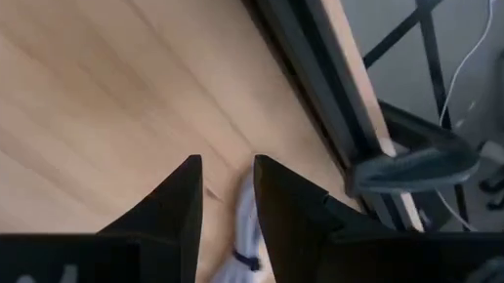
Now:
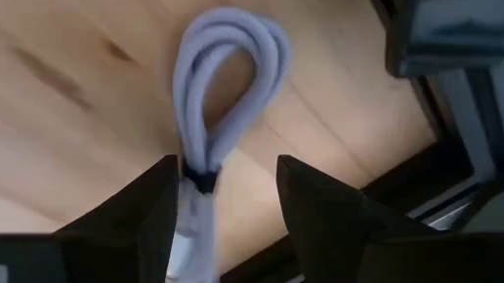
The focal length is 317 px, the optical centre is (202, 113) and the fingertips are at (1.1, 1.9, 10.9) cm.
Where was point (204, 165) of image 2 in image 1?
[254, 253]
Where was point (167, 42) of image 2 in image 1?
[232, 184]
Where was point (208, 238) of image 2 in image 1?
out of view
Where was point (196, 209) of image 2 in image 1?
out of view
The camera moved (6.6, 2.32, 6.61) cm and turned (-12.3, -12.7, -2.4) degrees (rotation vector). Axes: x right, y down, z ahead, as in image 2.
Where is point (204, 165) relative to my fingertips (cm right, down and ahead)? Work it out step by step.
Same point in image 1: (254, 253)
Lens distortion: small
Without the rotation = (254, 253) rotated by (12.3, 12.7, 2.4) degrees = (319, 187)
Parallax in x = 319 − 204 = 115 px
Pixels from centre = 319 − 202 = 117 px
Depth = (focal length × move right − pixels from centre × move ahead) ÷ parallax = (317 × 6.6 − 117 × 6.61) ÷ 115 = (2092.2 − 773.37) ÷ 115 = 1318.83 ÷ 115 = 11.5 cm
Right of the camera = (x − centre x) × depth ÷ focal length = (204 − 202) × 11.5 ÷ 317 = 0.1 cm
Down from the camera = (y − centre y) × depth ÷ focal length = (165 − 113) × 11.5 ÷ 317 = 1.9 cm
Offset = (right, down, depth) − fingertips = (0.1, 1.9, 11.5) − (1.1, 1.9, 10.9) = (-1.0, 0.0, 0.6) cm
Between the fingers? maybe
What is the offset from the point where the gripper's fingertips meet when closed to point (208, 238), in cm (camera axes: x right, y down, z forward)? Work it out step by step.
Same point in image 1: out of view, so can't triangulate
Estimated depth ≈ 12.6 cm
Right of the camera = (x − centre x) × depth ÷ focal length = (208 − 202) × 12.6 ÷ 317 = 0.2 cm
Down from the camera = (y − centre y) × depth ÷ focal length = (238 − 113) × 12.6 ÷ 317 = 5.0 cm
Offset = (right, down, depth) − fingertips = (0.2, 5.0, 12.6) − (1.1, 1.9, 10.9) = (-0.9, 3.1, 1.7) cm
Between the fingers? no
